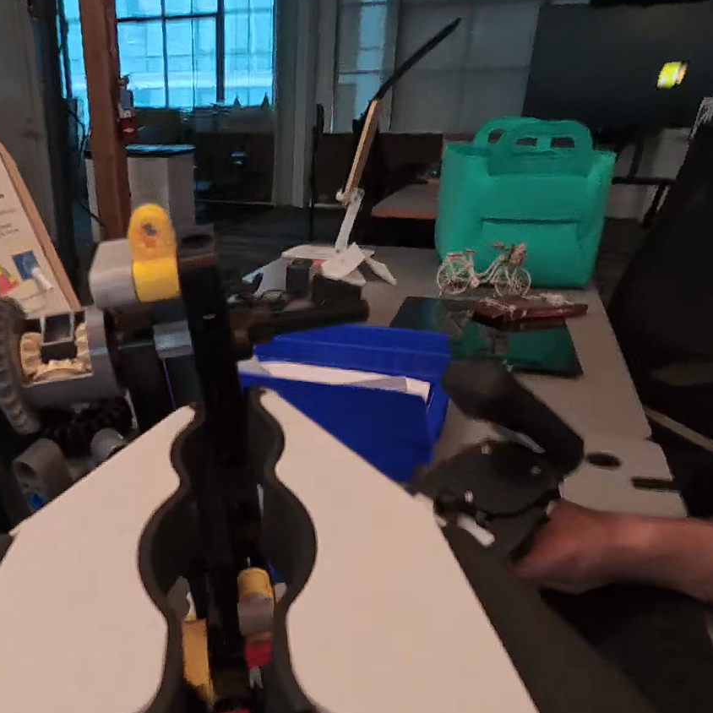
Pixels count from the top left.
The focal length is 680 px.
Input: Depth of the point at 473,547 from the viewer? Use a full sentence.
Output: The picture puts the point at 473,547 at a depth of 3.7in.
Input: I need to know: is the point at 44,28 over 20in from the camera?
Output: Yes
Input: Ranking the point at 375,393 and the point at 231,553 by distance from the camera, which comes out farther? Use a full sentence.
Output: Ranking the point at 375,393 and the point at 231,553 by depth, the farther comes out as the point at 375,393.
